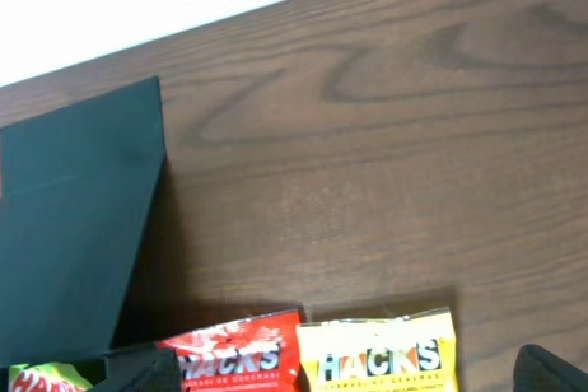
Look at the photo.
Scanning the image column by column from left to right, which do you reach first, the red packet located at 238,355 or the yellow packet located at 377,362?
the red packet
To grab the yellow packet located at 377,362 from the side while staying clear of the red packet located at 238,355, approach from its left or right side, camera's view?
right
